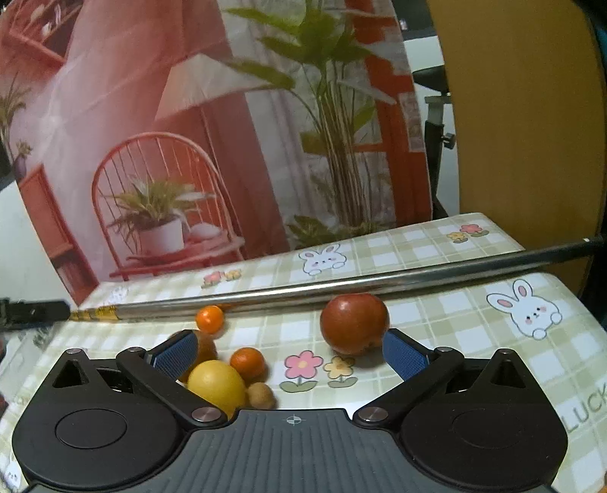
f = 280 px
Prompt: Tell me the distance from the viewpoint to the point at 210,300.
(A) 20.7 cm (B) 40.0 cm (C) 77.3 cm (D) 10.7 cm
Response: B

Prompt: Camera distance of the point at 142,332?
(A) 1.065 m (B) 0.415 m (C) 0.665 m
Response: B

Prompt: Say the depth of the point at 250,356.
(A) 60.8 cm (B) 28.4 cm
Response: B

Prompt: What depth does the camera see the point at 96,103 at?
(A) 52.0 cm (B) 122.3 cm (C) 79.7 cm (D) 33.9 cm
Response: A

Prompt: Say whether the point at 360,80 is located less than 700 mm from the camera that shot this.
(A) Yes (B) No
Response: A

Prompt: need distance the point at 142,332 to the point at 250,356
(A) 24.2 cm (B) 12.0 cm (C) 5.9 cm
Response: A

